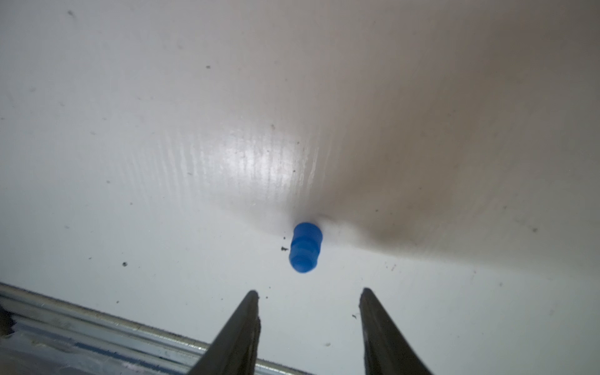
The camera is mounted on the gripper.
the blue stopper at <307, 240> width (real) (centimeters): 1.5
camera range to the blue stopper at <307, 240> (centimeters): 10.6
